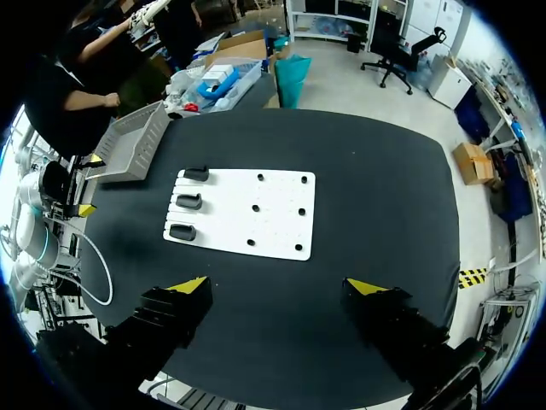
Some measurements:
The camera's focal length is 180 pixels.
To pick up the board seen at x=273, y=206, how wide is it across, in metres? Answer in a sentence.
The board seen at x=273, y=206 measures 0.159m across.
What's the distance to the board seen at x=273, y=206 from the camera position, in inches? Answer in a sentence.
Relative to the camera, the board seen at x=273, y=206 sits at a depth of 12.5in.
